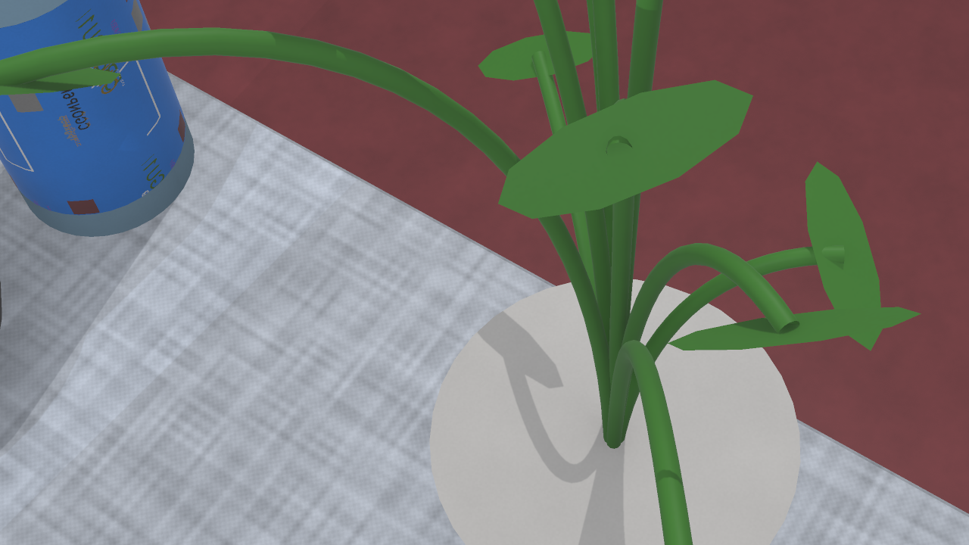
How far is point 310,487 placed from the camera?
478 millimetres

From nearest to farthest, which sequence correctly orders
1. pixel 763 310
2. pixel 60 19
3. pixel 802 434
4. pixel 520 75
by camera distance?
1. pixel 763 310
2. pixel 520 75
3. pixel 60 19
4. pixel 802 434

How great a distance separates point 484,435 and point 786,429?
0.081 m

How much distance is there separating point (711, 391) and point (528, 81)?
1.355 metres

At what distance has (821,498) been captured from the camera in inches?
18.34

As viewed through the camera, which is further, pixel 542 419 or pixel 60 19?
pixel 60 19

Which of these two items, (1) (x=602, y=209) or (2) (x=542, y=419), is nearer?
(1) (x=602, y=209)

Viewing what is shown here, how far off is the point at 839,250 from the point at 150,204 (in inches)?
12.10

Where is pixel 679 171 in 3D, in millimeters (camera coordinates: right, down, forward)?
(28, -14, 203)

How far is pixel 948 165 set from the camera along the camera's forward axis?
1.622 metres

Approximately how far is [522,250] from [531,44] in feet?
4.003

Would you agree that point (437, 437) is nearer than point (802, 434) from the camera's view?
Yes

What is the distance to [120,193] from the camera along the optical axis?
516 mm

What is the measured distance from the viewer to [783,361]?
1.507m

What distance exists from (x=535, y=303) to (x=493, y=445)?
4.5 centimetres

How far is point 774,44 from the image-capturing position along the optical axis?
5.664 ft

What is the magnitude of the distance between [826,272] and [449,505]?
0.423 ft

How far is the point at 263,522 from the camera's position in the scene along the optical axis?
472mm

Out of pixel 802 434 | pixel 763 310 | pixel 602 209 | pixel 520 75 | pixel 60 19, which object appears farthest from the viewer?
pixel 802 434

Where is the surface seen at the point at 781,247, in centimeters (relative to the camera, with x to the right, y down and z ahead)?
(32.9, -2.7, 157.9)

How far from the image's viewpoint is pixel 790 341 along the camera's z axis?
8.85 inches

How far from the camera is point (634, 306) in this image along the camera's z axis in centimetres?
30.5

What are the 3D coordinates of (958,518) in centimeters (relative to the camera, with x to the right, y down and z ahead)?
(15.3, 7.9, 46.0)
